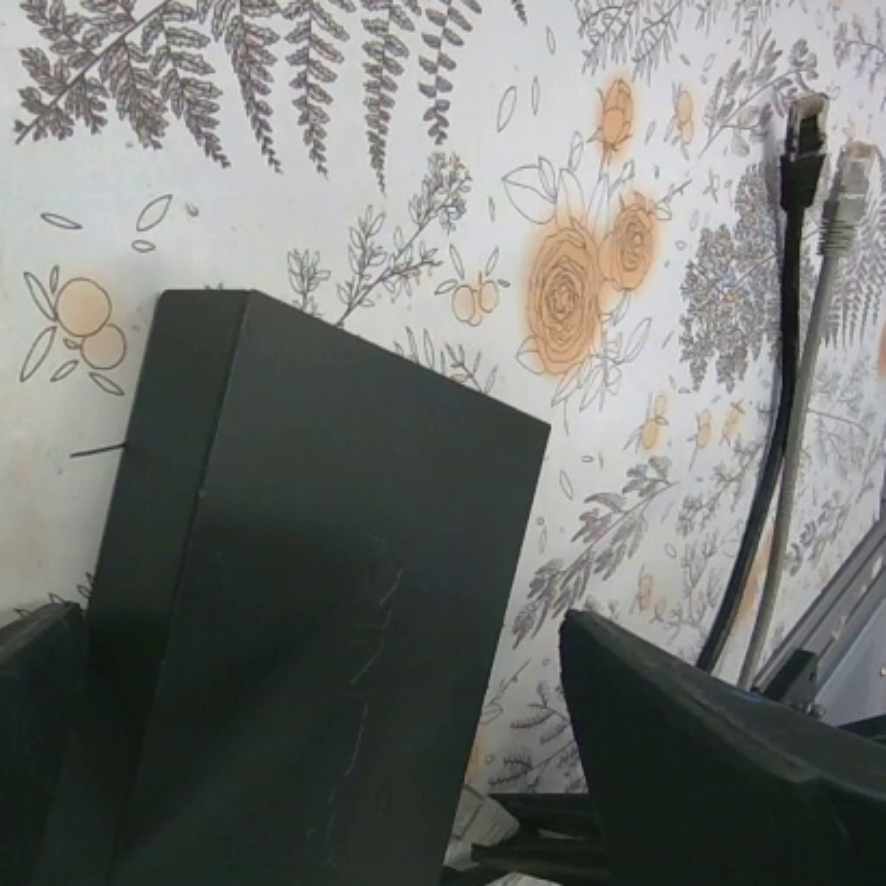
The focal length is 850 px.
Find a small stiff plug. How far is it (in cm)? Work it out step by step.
Position in the image: (802, 165)
Edges: (798, 207), (809, 95)
Size in the image = sqrt((809 - 798)^2 + (207 - 95)^2) = 113 px
True size ≈ 4.3 cm
Depth = focal length * true size / size in the image = 850 * 4.3 / 113 = 32.3 cm
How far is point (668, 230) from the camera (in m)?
0.28
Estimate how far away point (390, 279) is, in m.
0.19
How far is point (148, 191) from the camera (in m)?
0.15
